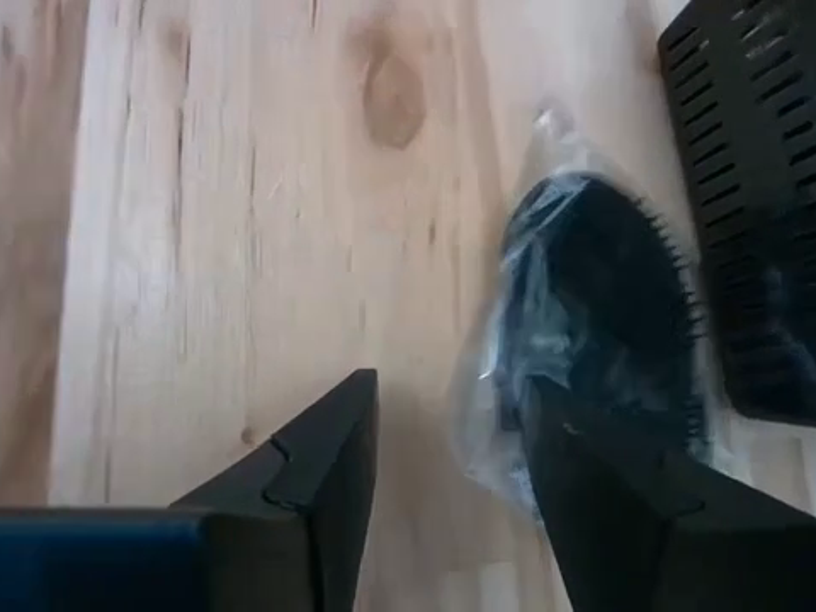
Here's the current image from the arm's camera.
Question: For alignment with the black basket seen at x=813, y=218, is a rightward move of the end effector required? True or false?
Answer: True.

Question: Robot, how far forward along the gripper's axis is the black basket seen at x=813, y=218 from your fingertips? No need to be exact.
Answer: Roughly 3 centimetres.

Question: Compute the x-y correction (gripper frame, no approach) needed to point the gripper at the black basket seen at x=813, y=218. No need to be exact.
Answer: Right 9 centimetres, then up 3 centimetres.

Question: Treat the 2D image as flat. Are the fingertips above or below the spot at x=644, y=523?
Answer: Above.

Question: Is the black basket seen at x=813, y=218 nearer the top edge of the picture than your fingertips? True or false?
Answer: True.

